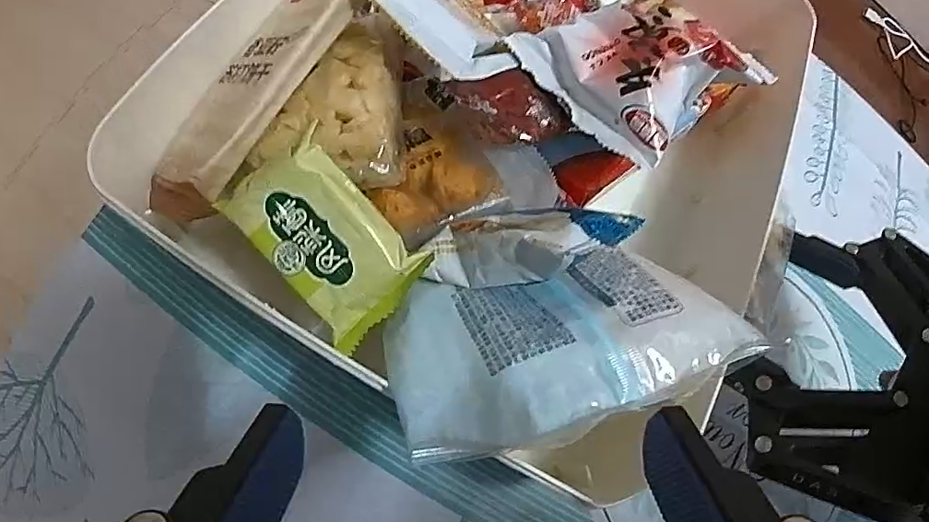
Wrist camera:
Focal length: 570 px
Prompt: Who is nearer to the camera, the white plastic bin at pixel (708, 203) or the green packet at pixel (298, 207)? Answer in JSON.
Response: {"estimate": "green packet"}

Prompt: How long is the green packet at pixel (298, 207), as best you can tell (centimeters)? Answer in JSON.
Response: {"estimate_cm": 6.3}

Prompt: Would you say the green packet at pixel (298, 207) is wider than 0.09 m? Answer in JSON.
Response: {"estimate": false}

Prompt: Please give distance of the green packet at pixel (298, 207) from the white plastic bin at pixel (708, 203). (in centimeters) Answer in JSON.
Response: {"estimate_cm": 20.4}

